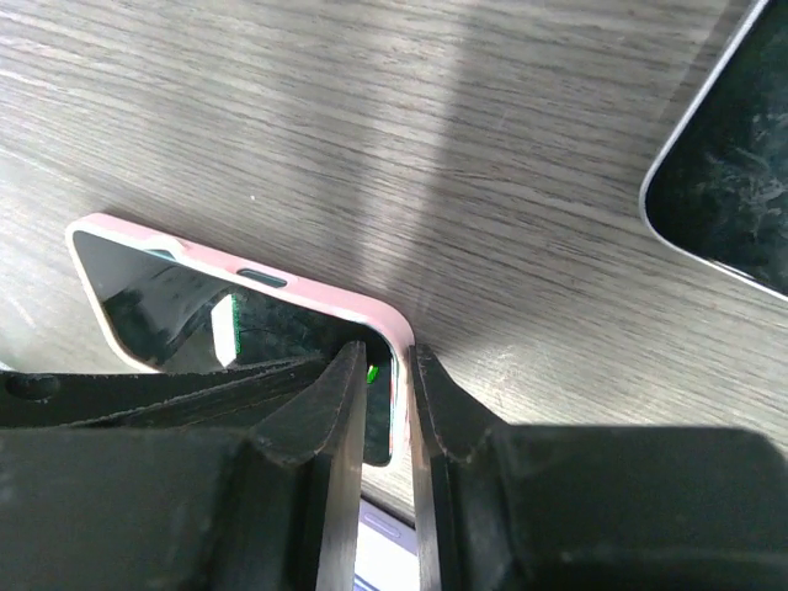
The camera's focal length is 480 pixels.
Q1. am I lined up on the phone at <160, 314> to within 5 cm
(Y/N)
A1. N.

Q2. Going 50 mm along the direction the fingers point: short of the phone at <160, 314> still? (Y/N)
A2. N.

